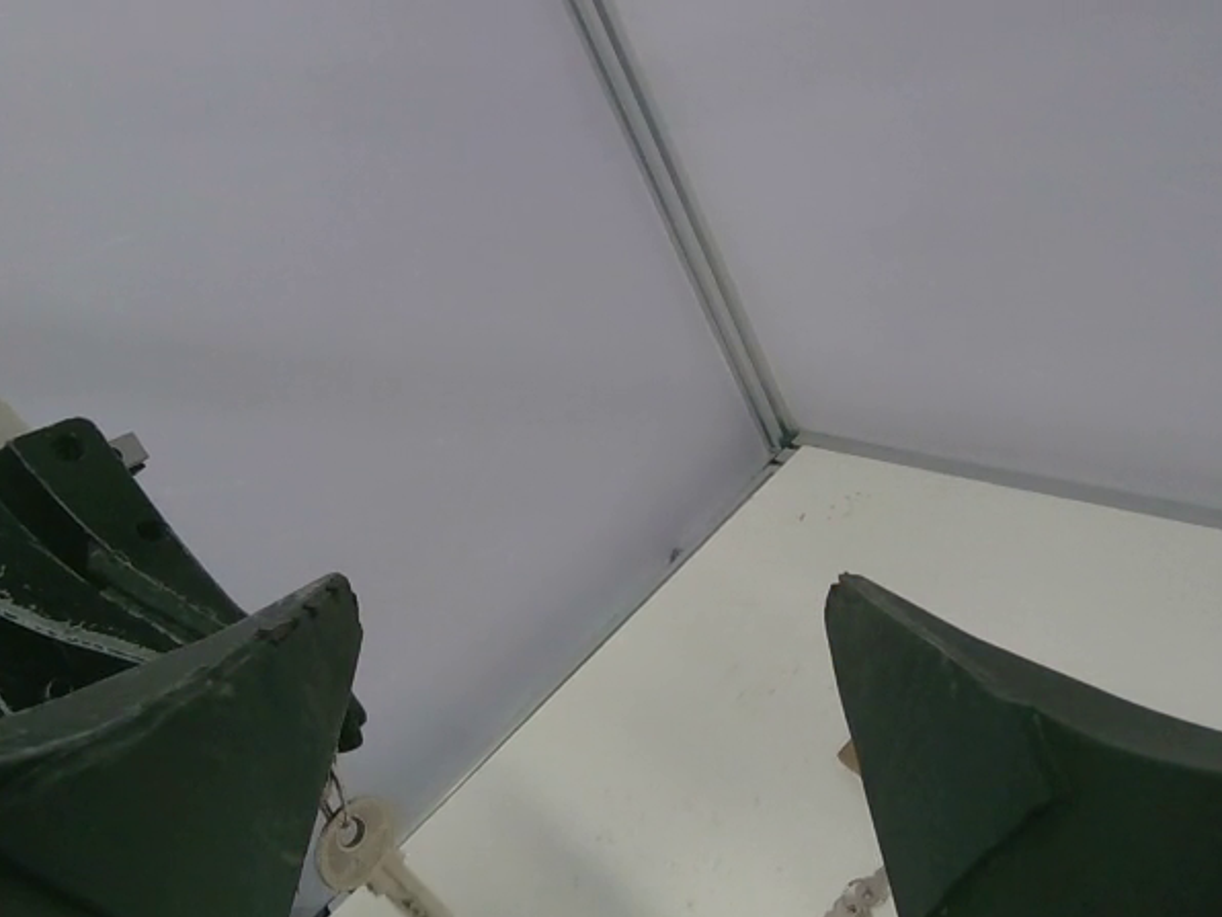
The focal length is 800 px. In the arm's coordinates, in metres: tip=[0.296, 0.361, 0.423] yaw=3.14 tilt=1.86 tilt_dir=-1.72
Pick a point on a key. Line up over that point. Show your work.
Key: pixel (359, 852)
Where the gripper would land: below the picture
Gap right in the picture ≈ -0.071 m
Gap up in the picture ≈ -0.015 m (measured parallel to the ground, though from here the point appears above the landing spot)
Picture right, in the arm's axes = (cos(yaw), sin(yaw)) = (cos(3.14), sin(3.14)) = (-1.000, 0.002)
Picture up, in the arm's axes = (-sin(yaw), cos(yaw)) = (-0.002, -1.000)
Move = gap right × picture right + gap up × picture up = -0.071 × (-1.000, 0.002) + (-0.015) × (-0.002, -1.000) = (0.071, 0.015) m
Target = tip + move = (0.296, 0.361) + (0.071, 0.015) = (0.367, 0.376) m
Distance to move = √(0.071² + 0.015²) = 0.073 m
Already lined up (within 0.02 m)? 0.073 ≥ 0.02, so no
